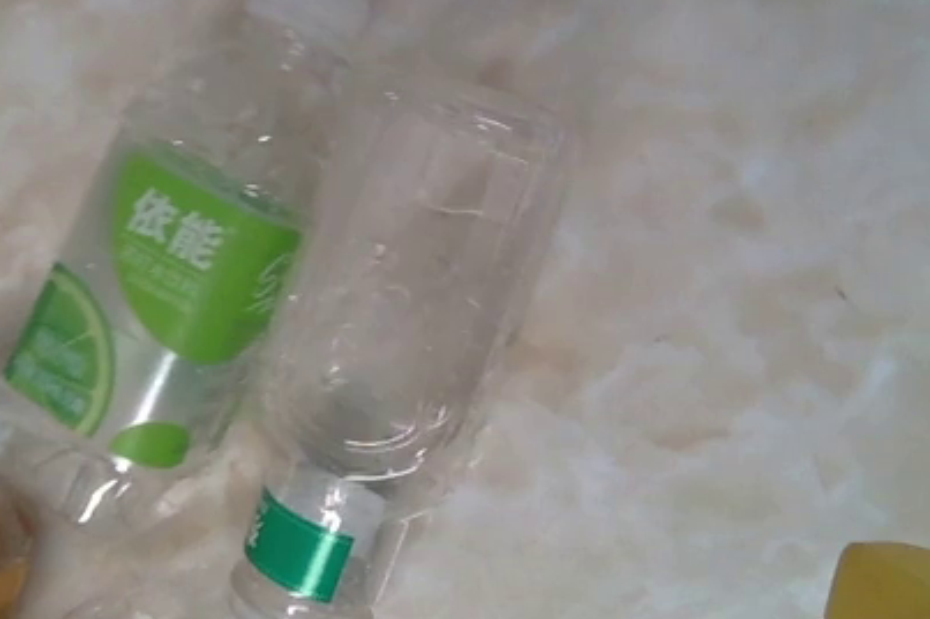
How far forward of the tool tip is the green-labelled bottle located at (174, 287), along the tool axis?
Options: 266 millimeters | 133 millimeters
133 millimeters
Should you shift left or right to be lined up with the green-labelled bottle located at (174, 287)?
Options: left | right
left
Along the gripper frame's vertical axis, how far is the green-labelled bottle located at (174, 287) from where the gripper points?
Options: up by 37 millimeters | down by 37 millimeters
down by 37 millimeters
